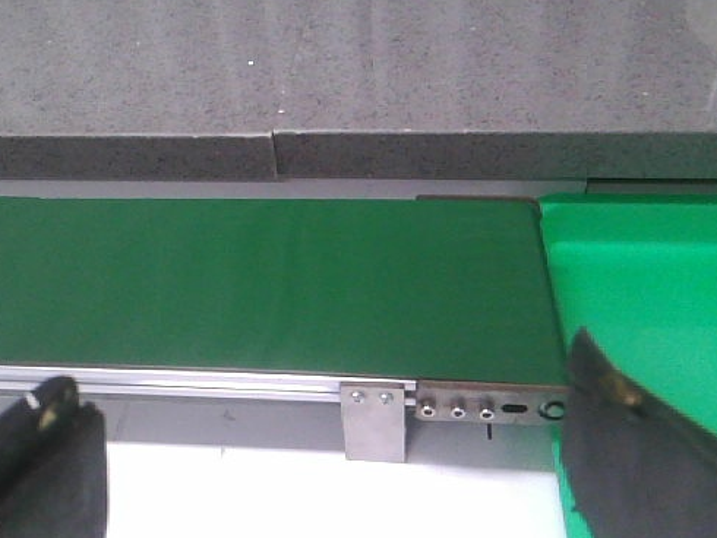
1. Answer this for the image: the spot at (239, 304) closer to the camera than the spot at (19, 445)?
No
2. How far into the scene is the spot at (224, 154), counting from the camera? [centimeters] Answer in a sentence.
The spot at (224, 154) sits about 51.7 centimetres away.
3. Distance of the spot at (267, 123) from the lens? [centimeters] Answer in a sentence.
The depth is 51.8 centimetres.
4. closer to camera: the spot at (703, 310) or the spot at (706, 21)? Answer in a sentence.
The nearer one is the spot at (703, 310).
5. How far is the spot at (72, 222) from where the picture was taken? [centimeters] Answer in a sentence.
It's 47.5 centimetres away.
6. Quick check: how far is the spot at (224, 154) from the spot at (239, 304)? [centimeters] Answer in a sentence.
They're about 14.8 centimetres apart.
